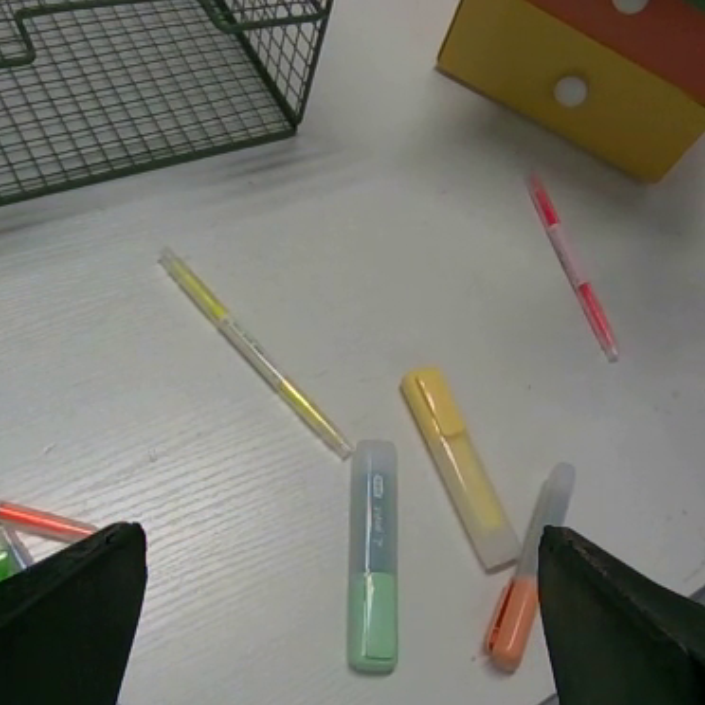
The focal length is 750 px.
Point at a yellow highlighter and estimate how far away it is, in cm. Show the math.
Location: (440, 421)
Opposite edges: (417, 371), (504, 564)
Span in the image = √((504 - 417)² + (564 - 371)²) = 212 px
Real span ≈ 11.6 cm
Distance = focal length × real span / span in the image = 750 × 11.6 / 212 = 41.0 cm
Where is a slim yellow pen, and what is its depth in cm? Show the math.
Location: (171, 262)
Opposite edges: (161, 252), (348, 456)
Span in the image = √((348 - 161)² + (456 - 252)²) = 277 px
Real span ≈ 15.4 cm
Distance = focal length × real span / span in the image = 750 × 15.4 / 277 = 41.7 cm
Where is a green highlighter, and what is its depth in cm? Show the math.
Location: (372, 645)
Opposite edges: (372, 440), (372, 671)
Span in the image = 671 - 440 = 231 px
Real span ≈ 11.9 cm
Distance = focal length × real span / span in the image = 750 × 11.9 / 231 = 38.6 cm
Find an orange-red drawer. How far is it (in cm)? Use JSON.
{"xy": [671, 38], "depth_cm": 45.8}
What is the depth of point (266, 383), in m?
0.404
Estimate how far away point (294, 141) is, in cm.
47.5
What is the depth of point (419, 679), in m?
0.367
